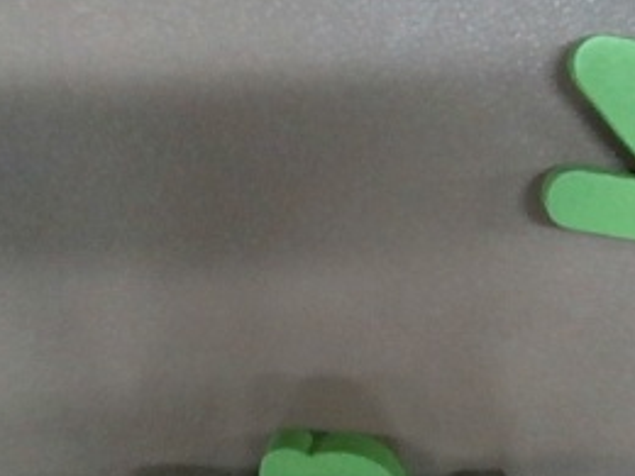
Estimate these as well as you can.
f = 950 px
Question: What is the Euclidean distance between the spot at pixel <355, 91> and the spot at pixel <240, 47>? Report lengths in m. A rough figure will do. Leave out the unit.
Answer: 0.02

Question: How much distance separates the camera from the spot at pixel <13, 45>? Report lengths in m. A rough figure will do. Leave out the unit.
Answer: 0.15

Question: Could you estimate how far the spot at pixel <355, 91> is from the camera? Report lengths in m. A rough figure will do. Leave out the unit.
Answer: 0.14

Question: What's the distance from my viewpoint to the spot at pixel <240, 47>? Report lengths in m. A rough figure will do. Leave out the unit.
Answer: 0.14

